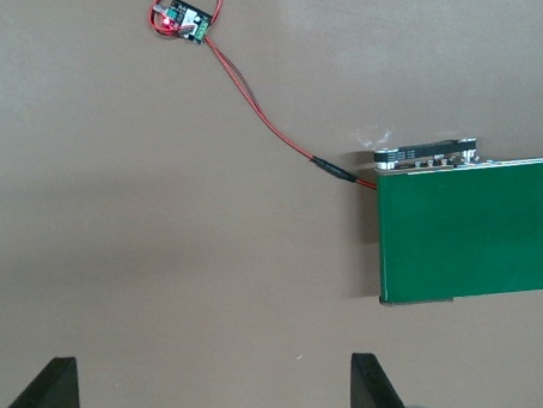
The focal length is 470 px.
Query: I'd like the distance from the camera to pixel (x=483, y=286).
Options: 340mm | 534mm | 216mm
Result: 534mm
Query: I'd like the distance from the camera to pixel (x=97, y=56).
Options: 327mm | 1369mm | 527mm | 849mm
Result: 527mm
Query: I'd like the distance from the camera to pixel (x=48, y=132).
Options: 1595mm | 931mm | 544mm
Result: 544mm
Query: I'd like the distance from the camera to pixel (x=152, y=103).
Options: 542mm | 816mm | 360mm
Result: 542mm
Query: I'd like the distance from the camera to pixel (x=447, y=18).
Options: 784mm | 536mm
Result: 536mm
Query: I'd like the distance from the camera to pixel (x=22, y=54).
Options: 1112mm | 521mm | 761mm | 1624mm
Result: 521mm
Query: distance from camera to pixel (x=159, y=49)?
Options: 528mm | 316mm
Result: 528mm
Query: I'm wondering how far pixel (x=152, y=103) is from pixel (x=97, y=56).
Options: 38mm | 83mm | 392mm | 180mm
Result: 83mm
